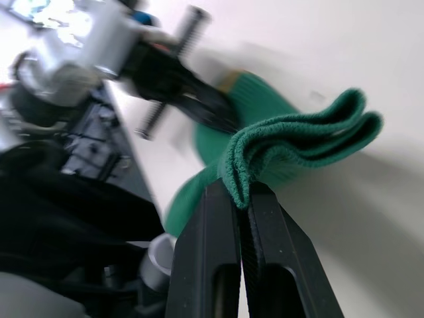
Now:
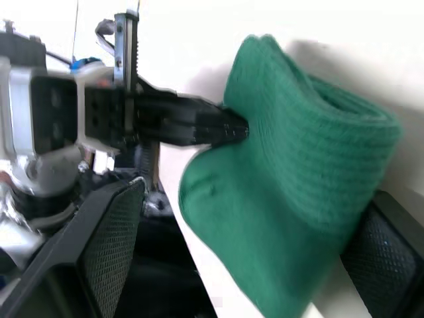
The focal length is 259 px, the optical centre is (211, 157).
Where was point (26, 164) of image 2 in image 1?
[55, 70]
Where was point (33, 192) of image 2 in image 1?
[43, 99]
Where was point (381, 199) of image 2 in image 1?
on the gripper
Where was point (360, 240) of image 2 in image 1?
on the gripper
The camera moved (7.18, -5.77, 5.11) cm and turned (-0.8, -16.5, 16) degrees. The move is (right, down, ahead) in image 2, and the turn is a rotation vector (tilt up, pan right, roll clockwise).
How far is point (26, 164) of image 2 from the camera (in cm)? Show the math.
Same point in image 1: (55, 70)
Lens distortion: small
Without the rotation = (55, 70) rotated by (0.8, 16.5, -16) degrees = (127, 108)
Disparity in x = 127 - 26 = 101 px
Pixels from centre = 127 - 211 = -84 px
Depth = (focal length × move right - pixels from centre × move ahead) / disparity = (259 × 7.18 - (-84) × 5.11) / 101 = (1859.62 - (-429.24)) / 101 = 2288.86 / 101 = 22.7 cm
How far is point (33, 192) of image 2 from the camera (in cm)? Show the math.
Same point in image 1: (43, 99)
Lens distortion: small
Without the rotation = (43, 99) rotated by (0.8, 16.5, -16) degrees = (125, 136)
Disparity in x = 125 - 33 = 92 px
Pixels from centre = 125 - 211 = -86 px
Depth = (focal length × move right - pixels from centre × move ahead) / disparity = (259 × 7.18 - (-86) × 5.11) / 92 = (1859.62 - (-439.46)) / 92 = 2299.08 / 92 = 25.0 cm
